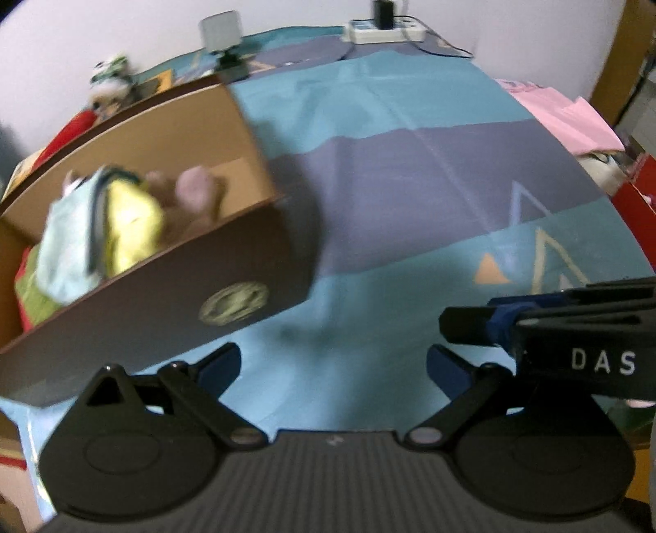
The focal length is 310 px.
**Which is nearer to the camera, would you say: the point at (173, 298) or the point at (574, 312)?
Options: the point at (574, 312) | the point at (173, 298)**
the point at (574, 312)

**Could you estimate how much farther the point at (496, 197) is from the camera than the point at (140, 250)?
Options: 3 inches | 4 inches | 2 inches**
4 inches

**Work out how far the point at (212, 28) is from the camera's viewpoint.
Options: 28 inches | 14 inches**
14 inches

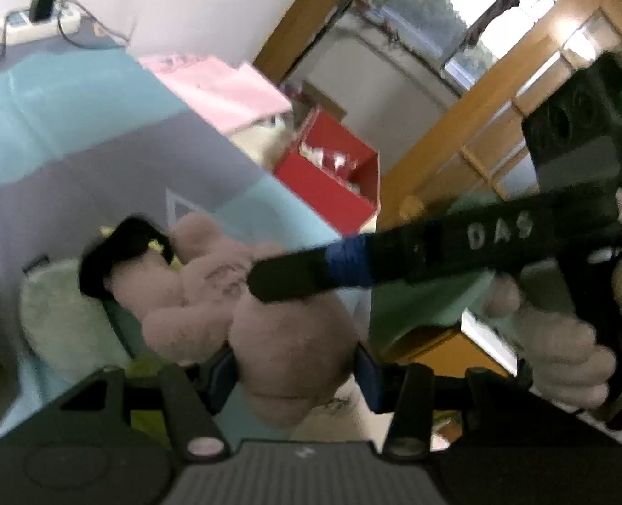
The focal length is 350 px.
**Which is nearer to the camera, would you say: the point at (447, 248) or the point at (133, 39)?
Options: the point at (447, 248) | the point at (133, 39)**
the point at (447, 248)

**Work out how far the point at (457, 269) is from the camera's viewpoint.
Options: 2 inches | 4 inches | 1 inch**
4 inches

